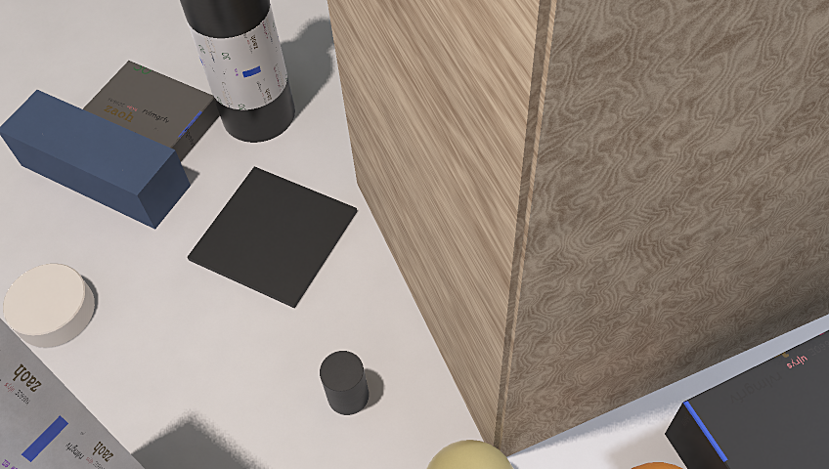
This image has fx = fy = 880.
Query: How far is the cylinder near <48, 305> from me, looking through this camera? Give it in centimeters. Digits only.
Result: 60.8
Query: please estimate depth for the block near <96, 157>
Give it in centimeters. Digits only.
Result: 64.6
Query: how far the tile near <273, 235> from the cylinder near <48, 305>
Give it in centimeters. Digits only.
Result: 16.2
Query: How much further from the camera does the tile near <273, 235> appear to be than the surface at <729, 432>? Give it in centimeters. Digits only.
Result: 14.6
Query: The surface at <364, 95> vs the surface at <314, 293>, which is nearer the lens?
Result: surface at <364, 95>
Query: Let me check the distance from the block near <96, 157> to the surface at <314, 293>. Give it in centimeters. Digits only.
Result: 19.0
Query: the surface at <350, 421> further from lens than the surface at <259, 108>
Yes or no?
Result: no
